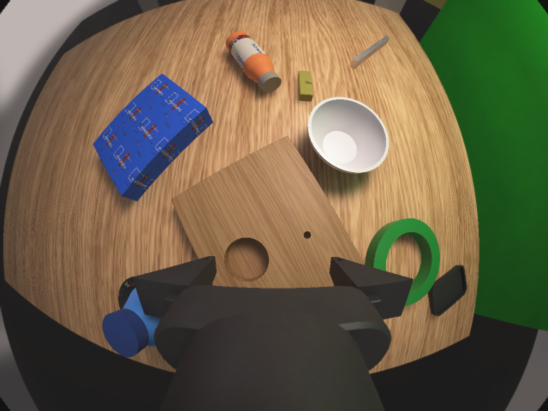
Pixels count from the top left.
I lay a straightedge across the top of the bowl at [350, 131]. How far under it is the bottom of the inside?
4.2 cm
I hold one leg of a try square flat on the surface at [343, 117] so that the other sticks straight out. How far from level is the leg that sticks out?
33°
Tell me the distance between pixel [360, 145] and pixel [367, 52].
20.0 cm
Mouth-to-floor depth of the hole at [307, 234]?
1.1 cm
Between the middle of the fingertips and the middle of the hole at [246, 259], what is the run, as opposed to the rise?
2.8 cm
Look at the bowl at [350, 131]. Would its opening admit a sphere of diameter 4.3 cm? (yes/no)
Yes
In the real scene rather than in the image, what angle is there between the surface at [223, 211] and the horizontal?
0°
